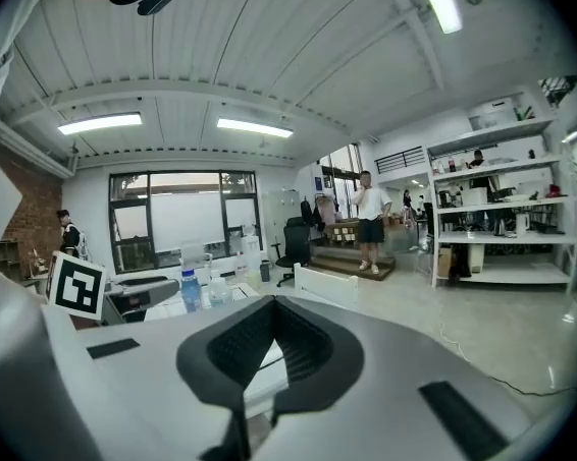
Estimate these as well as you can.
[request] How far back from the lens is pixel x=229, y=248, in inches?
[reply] Roughly 145.1 inches.
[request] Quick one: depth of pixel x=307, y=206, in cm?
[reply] About 404.8 centimeters.
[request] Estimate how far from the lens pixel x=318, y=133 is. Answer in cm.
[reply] Its depth is about 296.7 centimeters.
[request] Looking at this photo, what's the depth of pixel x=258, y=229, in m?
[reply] 4.062 meters, roughly.
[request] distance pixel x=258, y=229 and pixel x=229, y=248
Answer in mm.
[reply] It comes to 908 millimeters.
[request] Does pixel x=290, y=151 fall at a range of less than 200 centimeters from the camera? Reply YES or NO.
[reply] NO
